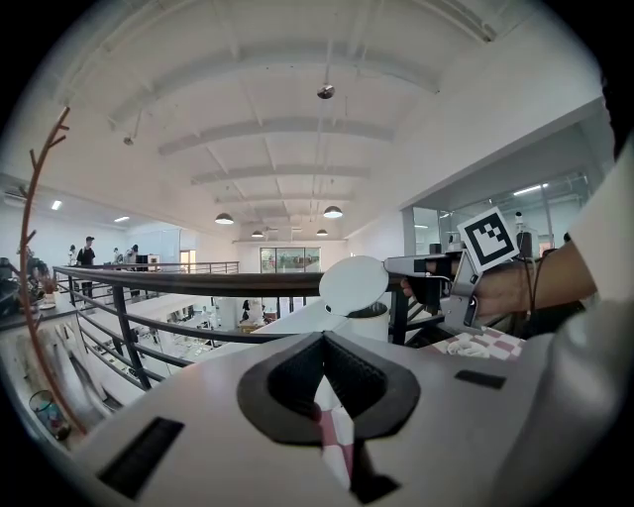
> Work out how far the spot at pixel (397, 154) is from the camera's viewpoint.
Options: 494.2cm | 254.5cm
254.5cm
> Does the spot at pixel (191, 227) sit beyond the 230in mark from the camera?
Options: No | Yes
No
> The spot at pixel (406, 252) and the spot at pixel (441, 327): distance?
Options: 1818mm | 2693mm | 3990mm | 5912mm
1818mm
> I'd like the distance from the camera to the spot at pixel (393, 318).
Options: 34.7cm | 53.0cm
53.0cm
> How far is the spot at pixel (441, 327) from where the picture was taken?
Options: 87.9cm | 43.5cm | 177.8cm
177.8cm
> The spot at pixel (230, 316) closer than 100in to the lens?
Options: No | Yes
No
